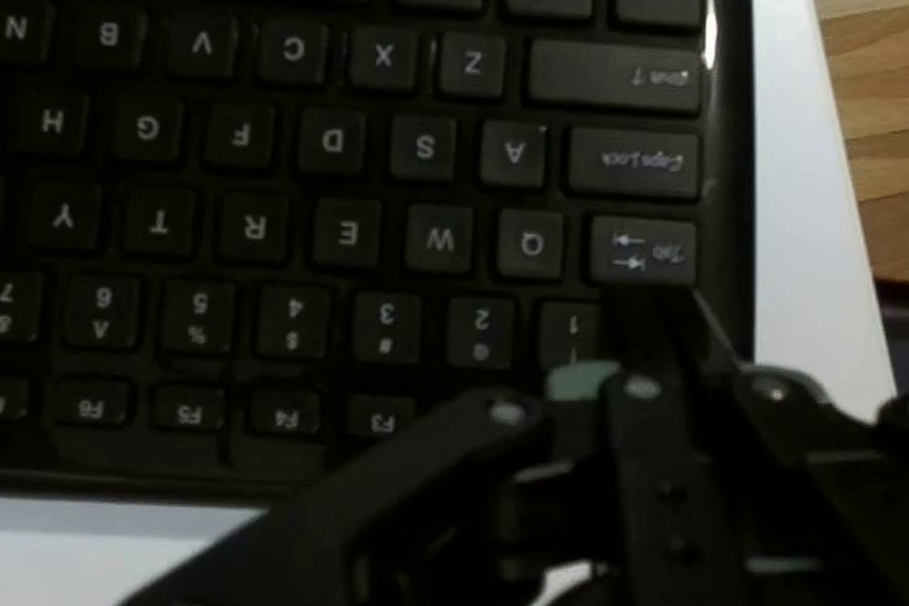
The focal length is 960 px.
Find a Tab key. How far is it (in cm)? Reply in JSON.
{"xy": [644, 252], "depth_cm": 20.0}
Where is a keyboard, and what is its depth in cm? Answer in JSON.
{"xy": [197, 129], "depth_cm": 20.0}
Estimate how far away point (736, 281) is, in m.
0.203
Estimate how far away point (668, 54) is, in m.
0.207
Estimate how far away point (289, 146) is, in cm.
20.1
